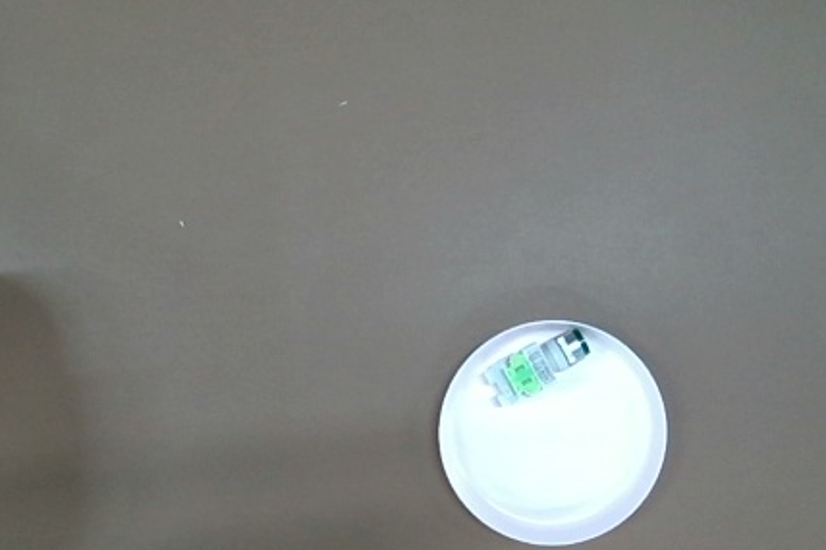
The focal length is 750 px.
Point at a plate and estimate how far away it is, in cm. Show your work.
Location: (552, 467)
Edge pixels: (439, 433), (666, 433)
Span in the image = 666 − 439 = 227 px
Physical span ≈ 18.4 cm
Depth = focal length × physical span ÷ span in the image = 750 × 18.4 ÷ 227 = 60.8 cm
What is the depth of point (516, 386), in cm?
59.1
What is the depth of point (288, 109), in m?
0.610
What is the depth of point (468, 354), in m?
0.619
